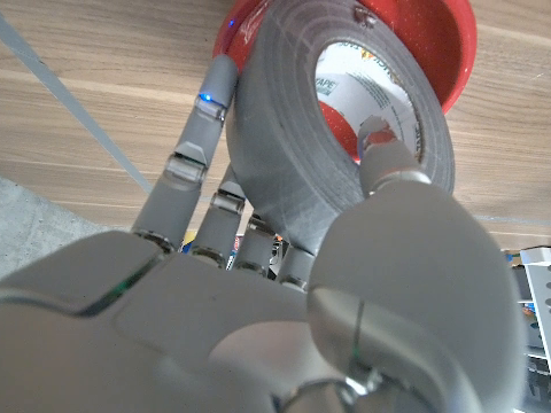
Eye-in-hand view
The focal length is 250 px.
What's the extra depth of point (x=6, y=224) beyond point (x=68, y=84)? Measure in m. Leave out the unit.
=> 0.219
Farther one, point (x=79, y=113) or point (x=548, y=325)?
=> point (x=548, y=325)
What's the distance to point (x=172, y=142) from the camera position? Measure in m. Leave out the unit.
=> 0.337
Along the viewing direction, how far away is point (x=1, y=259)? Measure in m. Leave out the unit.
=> 0.474
